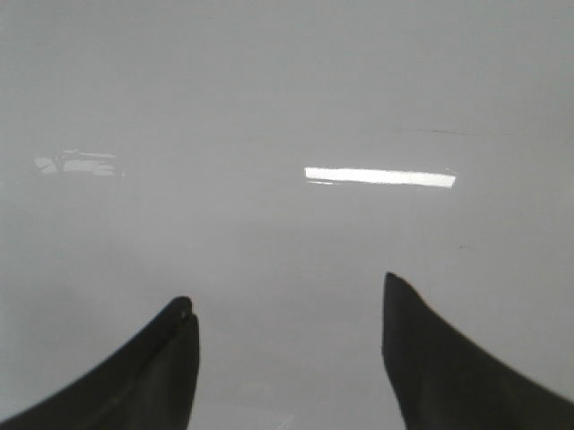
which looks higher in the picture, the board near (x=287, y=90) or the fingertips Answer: The board near (x=287, y=90) is higher in the picture.
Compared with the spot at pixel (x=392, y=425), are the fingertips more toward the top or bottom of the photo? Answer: The fingertips are nearer the top of the photo than the spot at pixel (x=392, y=425).
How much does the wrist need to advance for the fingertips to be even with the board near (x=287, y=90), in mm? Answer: 308 millimetres along the approach axis.
